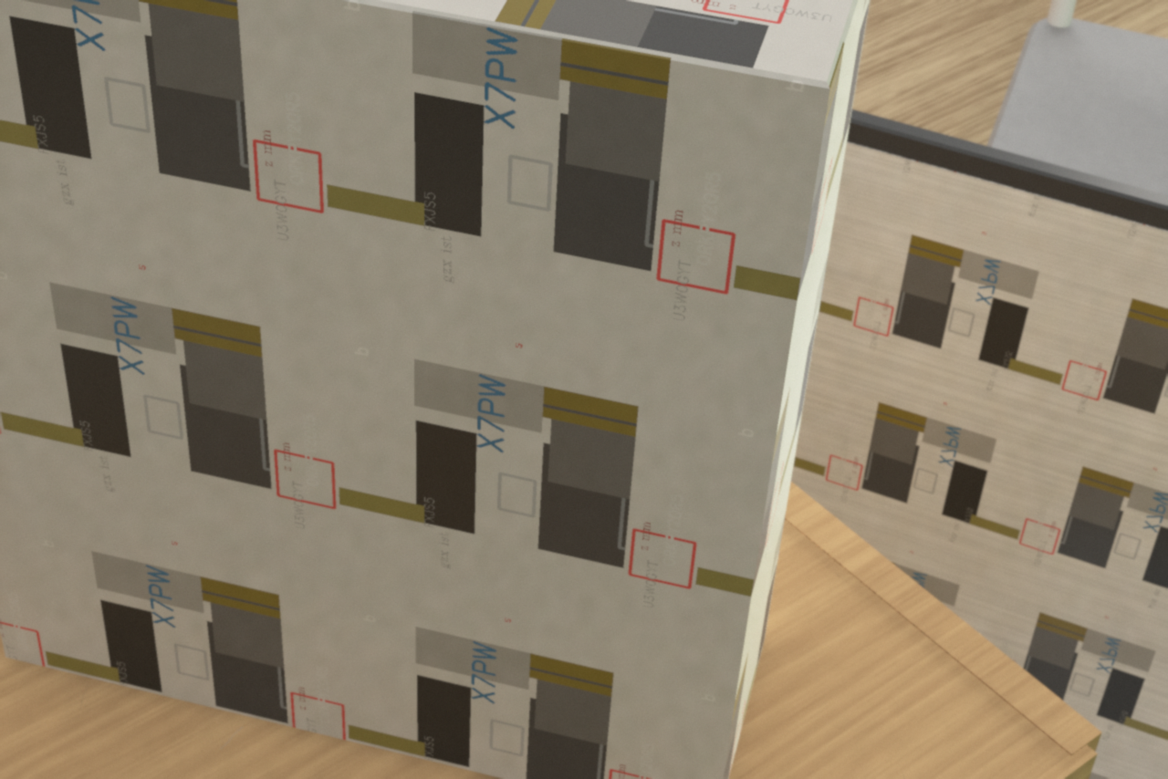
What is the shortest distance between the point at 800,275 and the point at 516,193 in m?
0.054

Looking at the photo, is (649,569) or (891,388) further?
(891,388)

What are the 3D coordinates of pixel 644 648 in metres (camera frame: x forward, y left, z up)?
(0.430, -0.013, -0.056)

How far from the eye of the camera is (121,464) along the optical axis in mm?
436

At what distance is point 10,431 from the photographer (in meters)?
0.438

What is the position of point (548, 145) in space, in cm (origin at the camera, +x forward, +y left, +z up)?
(35.3, 0.6, 4.3)

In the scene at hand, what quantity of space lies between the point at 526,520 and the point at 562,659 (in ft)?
0.136

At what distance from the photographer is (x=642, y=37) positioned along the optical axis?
33.9 centimetres

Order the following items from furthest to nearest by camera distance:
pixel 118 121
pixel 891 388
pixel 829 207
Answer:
pixel 891 388 → pixel 829 207 → pixel 118 121

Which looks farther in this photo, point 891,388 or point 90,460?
point 891,388

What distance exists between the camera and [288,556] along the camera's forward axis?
1.447 feet

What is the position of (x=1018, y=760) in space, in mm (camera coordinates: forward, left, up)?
(485, -106, -90)

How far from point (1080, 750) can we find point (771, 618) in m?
0.084

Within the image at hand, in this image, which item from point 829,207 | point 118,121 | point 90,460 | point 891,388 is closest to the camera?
point 118,121

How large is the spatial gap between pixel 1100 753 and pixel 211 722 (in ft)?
1.523

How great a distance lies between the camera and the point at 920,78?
3110 millimetres

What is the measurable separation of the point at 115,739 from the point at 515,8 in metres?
0.223

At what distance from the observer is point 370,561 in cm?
43.5

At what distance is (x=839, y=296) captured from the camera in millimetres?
739

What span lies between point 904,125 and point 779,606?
0.235 metres

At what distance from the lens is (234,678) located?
1.554 feet

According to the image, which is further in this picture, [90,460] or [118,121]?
[90,460]

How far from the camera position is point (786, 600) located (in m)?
0.521
